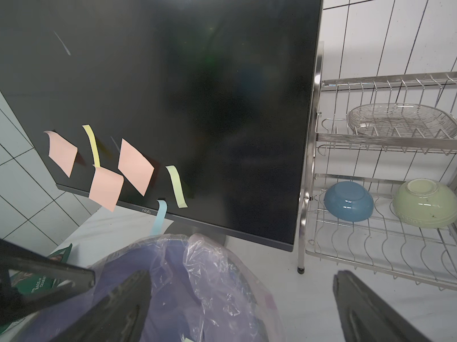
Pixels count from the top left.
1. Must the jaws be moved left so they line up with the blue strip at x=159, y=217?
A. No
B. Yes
B
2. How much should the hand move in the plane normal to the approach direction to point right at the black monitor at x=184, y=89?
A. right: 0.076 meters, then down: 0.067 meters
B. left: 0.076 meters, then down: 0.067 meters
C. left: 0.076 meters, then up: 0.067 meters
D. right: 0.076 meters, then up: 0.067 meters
C
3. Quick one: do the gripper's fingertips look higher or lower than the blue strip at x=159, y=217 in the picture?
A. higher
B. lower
B
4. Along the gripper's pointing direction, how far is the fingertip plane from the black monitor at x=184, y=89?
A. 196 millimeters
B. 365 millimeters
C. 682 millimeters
A
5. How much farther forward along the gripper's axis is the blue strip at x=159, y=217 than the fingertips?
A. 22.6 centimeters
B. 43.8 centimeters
A
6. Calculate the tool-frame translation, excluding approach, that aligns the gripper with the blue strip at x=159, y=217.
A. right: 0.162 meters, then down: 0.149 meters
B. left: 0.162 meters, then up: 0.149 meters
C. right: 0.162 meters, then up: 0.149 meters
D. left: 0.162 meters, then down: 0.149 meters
D
